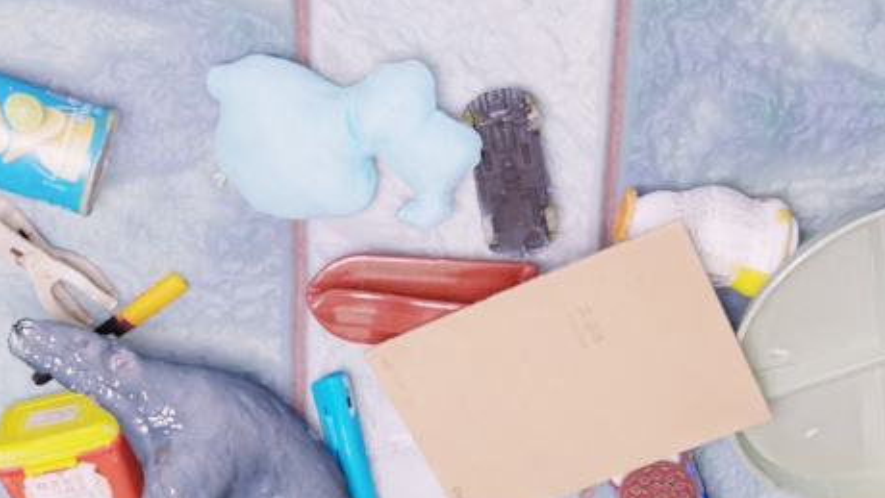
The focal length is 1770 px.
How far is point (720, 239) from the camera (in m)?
1.063
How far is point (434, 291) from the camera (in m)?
1.081
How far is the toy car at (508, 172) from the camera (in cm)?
110.0
